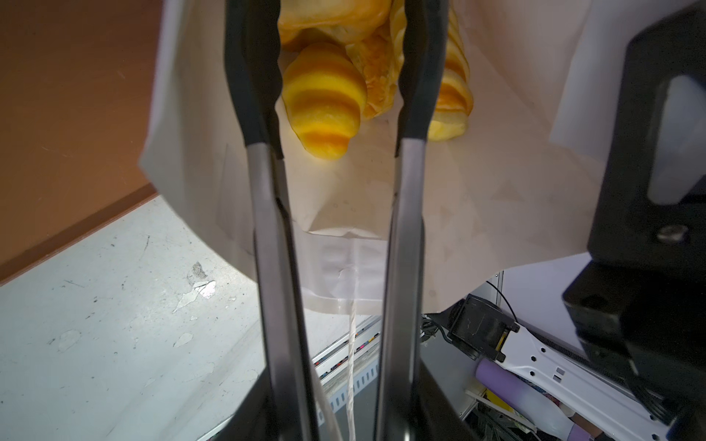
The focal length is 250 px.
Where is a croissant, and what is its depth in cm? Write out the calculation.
Location: (324, 94)
Endpoints: (290, 123), (362, 77)
Apparent size = sqrt((362 - 290)^2 + (123 - 77)^2) = 85 px
Physical size ≈ 5.8 cm
Distance from the camera = focal length * physical size / apparent size = 250 * 5.8 / 85 = 17.1 cm
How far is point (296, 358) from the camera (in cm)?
6.1
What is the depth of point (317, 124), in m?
0.168
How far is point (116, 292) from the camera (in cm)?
21.8
